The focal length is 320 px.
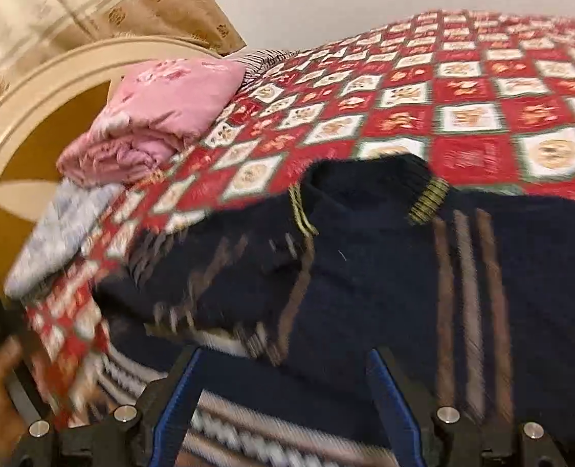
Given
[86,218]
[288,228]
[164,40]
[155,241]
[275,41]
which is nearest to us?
[288,228]

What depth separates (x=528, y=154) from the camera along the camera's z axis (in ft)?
0.805

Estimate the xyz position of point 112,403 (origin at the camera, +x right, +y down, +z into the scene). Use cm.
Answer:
(-17.1, 16.0, 23.7)

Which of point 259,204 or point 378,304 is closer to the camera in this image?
point 378,304

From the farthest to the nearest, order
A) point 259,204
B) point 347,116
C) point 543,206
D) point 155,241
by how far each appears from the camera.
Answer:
point 347,116
point 155,241
point 259,204
point 543,206

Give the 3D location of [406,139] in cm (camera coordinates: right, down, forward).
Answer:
(14.0, -11.5, 34.5)

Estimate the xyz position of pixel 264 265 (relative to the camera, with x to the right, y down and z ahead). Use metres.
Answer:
(-0.020, 0.027, 0.267)

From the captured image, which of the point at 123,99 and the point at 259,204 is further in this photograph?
the point at 123,99

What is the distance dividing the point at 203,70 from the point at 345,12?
102.7cm

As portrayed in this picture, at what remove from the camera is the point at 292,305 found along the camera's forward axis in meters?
0.231

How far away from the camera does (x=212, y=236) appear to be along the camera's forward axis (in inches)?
13.33

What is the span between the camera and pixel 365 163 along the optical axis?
0.980 feet

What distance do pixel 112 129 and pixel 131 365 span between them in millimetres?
660

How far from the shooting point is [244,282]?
0.868ft

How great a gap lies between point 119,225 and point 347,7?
1590mm

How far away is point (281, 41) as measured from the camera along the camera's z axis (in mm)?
1551

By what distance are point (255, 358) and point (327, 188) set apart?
0.559 feet

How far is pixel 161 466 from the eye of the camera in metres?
0.055

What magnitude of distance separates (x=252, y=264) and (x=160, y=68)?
37.65 inches

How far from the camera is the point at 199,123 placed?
745 mm

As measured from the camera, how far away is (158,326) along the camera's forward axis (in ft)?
0.914

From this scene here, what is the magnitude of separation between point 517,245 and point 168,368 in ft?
0.947

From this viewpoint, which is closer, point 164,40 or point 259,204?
point 259,204
